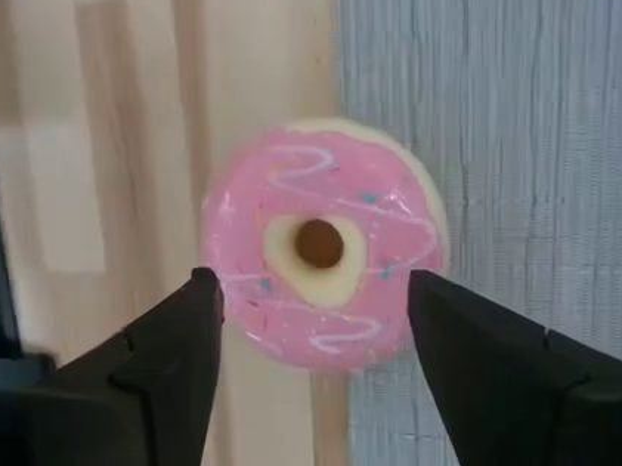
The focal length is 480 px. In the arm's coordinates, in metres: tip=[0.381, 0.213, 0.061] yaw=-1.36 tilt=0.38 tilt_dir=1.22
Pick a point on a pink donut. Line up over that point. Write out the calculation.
Pink donut: pixel (325, 173)
Where the gripper would land: (346, 247)
Error right in the picture ~ -0.007 m
Error up in the picture ~ 0.022 m
Picture right, in the arm's axes = (cos(yaw), sin(yaw)) = (cos(-1.36), sin(-1.36)) = (0.209, -0.978)
Picture up, in the arm's axes = (-sin(yaw), cos(yaw)) = (0.978, 0.209)
Move = error right * picture right + error up * picture up = -0.007 * (0.209, -0.978) + 0.022 * (0.978, 0.209) = (0.020, 0.011) m
Goal = tip + move = (0.381, 0.213) + (0.020, 0.011) = (0.401, 0.224) m
Distance to move = sqrt(0.020**2 + 0.011**2) = 0.023 m
Lined up before the move (within 0.02 m)? 0.023 >= 0.02, so no
